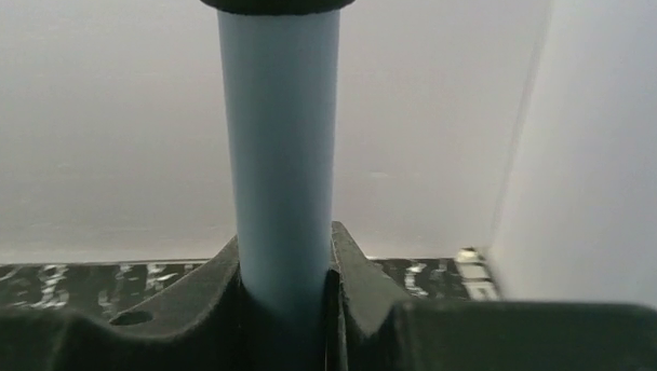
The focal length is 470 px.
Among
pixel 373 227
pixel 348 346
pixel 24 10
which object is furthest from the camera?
pixel 373 227

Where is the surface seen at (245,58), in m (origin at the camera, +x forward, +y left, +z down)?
(0.069, 0.012, -0.019)

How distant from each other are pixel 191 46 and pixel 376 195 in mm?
281

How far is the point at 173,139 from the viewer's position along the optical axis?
21.12 inches

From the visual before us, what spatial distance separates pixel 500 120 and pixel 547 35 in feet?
0.34

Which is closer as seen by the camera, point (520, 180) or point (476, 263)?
point (520, 180)

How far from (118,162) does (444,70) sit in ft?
1.28

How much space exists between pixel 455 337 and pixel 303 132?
4.8 cm

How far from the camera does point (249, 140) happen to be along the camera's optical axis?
76mm

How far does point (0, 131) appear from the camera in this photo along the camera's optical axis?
515 mm

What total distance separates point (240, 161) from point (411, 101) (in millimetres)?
479

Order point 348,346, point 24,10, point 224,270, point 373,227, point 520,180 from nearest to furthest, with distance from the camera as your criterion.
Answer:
point 348,346 < point 224,270 < point 24,10 < point 520,180 < point 373,227

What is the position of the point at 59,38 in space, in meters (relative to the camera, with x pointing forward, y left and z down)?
(0.472, 0.278, -0.153)

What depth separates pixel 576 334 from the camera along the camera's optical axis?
3.3 cm

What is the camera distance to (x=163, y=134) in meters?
0.53

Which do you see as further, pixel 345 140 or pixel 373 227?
pixel 373 227

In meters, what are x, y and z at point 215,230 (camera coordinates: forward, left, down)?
(0.600, 0.145, 0.057)

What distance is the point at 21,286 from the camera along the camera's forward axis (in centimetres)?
54.7

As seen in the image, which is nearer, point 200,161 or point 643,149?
point 643,149

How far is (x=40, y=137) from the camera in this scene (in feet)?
1.71

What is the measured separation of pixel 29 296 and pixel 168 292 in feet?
1.84

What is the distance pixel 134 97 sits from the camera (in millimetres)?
509

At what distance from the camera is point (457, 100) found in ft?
1.77
